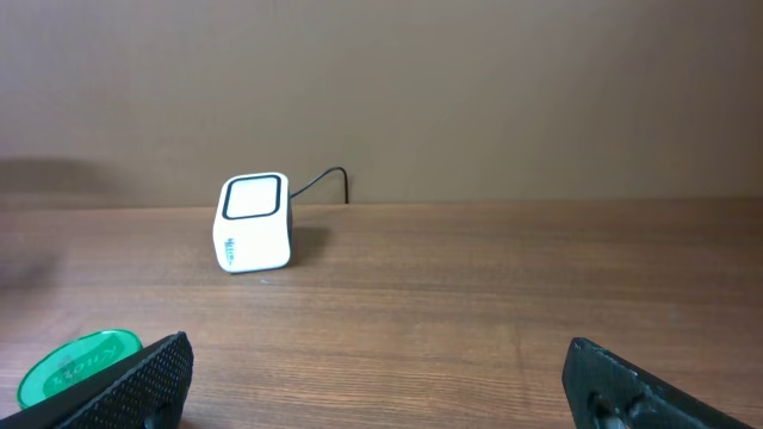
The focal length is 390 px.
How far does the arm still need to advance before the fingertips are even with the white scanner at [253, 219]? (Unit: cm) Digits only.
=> 34.8
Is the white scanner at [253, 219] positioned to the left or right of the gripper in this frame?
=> left
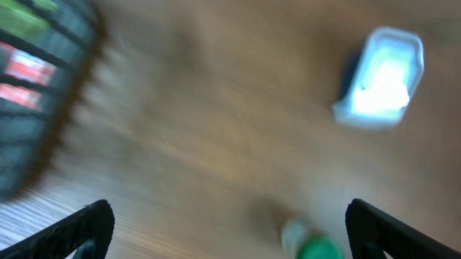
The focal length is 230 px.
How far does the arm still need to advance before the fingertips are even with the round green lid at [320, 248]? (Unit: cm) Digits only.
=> 14.4
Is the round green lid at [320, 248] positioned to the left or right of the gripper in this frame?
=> right
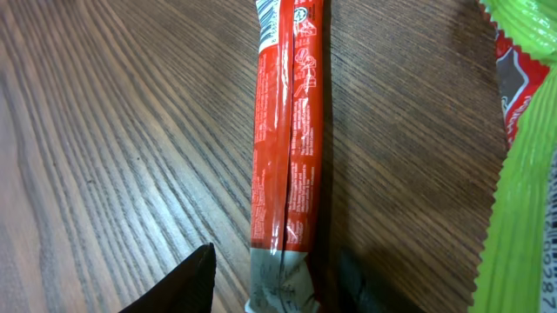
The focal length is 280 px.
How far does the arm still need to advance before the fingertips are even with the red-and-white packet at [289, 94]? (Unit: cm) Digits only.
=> 3.5
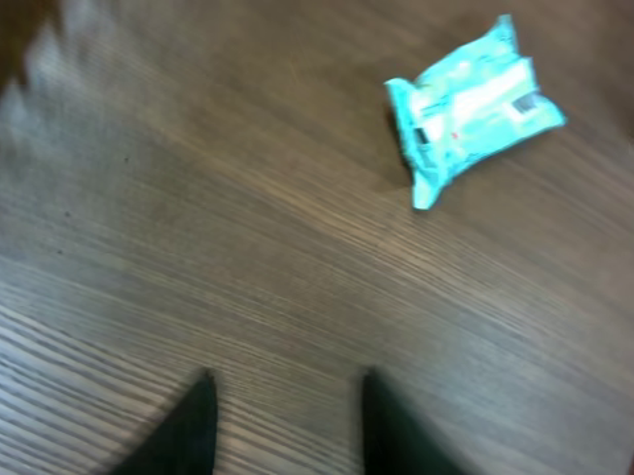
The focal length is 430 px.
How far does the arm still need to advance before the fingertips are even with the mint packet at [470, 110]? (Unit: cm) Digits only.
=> 20.1
